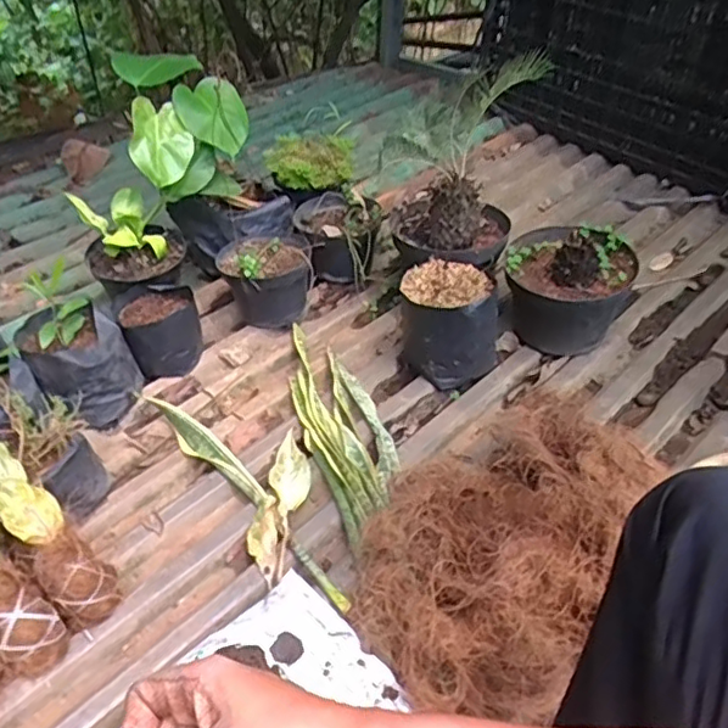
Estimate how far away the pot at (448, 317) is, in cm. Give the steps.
Edge pixels: (443, 259), (443, 391)
Actual span: about 22.5 cm
Span in the image = 391 - 259 = 132 px
Focal length: about 680 px
Distance from the camera = focal length * actual span / span in the image = 680 * 22.5 / 132 = 115.9 cm
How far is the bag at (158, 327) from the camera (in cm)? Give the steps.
Edge pixels: (152, 285), (152, 380)
Actual span: about 16.7 cm
Span in the image = 380 - 285 = 95 px
Distance from the camera = focal length * actual span / span in the image = 680 * 16.7 / 95 = 119.5 cm
